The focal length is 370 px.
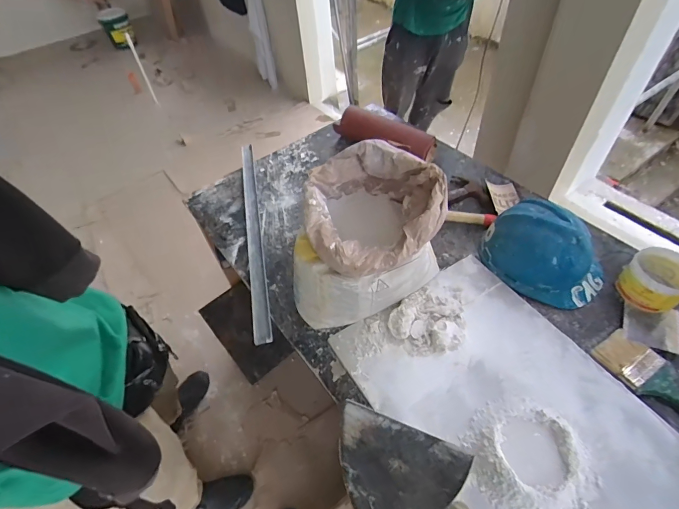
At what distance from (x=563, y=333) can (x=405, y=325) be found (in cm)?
32.4

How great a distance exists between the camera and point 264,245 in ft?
3.257

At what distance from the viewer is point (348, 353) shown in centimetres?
77.3

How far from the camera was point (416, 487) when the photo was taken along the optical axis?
371mm

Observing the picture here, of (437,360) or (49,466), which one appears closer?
(49,466)

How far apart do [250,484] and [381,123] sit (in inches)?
51.09

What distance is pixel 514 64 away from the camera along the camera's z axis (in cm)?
135.8

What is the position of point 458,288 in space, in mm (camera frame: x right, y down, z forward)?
(269, 77, 843)

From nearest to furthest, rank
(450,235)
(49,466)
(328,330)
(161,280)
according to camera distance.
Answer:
(49,466) < (328,330) < (450,235) < (161,280)

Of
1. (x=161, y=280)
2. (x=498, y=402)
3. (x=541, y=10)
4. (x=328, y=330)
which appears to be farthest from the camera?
(x=161, y=280)

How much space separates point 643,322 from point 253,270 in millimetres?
863

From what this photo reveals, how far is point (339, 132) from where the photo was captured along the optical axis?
1.243 metres

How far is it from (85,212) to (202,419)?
1.690m

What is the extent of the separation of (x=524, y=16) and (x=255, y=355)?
1.571 meters

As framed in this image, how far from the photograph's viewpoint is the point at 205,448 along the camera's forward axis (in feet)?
4.676

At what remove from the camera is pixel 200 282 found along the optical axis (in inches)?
75.74

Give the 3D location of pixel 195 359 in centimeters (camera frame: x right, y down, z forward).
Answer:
(-64.1, 46.8, 166.0)

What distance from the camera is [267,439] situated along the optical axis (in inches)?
55.38

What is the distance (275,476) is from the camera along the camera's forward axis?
1.319m

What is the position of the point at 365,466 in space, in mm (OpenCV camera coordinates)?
(28, 227, 400)

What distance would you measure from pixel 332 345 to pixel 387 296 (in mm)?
159

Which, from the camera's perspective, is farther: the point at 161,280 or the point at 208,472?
the point at 161,280

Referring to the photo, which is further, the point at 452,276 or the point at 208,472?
the point at 208,472
